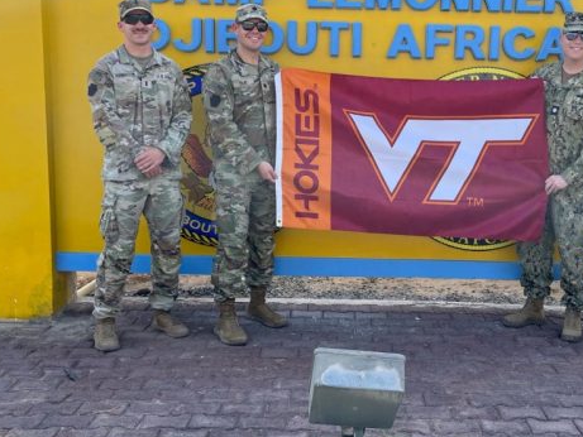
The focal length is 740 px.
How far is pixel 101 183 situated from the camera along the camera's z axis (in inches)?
201

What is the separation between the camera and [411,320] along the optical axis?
16.6 feet

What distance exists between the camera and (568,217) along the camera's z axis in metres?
4.51

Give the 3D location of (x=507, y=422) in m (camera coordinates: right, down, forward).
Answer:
(1.03, 0.98, 3.48)

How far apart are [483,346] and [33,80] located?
3329 mm

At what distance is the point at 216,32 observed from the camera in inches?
194

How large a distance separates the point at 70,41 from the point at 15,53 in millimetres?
343

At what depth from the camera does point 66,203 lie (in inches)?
202

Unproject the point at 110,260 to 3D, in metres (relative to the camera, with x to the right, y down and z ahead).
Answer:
(-1.07, 0.25, 4.54)

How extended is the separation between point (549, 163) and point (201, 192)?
2299mm

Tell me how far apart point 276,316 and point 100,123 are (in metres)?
1.65

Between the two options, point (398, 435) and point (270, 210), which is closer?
point (398, 435)

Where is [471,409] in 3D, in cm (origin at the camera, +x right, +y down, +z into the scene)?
(89, 95, 362)

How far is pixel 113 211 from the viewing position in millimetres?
4501

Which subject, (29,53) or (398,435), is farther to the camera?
(29,53)

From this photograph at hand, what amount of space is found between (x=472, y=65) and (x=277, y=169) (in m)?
1.48

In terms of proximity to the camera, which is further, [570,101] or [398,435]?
[570,101]

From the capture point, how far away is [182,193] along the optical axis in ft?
16.7

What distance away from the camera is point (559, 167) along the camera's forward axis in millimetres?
4575

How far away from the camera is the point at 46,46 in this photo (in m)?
4.99

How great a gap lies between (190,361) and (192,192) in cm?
127
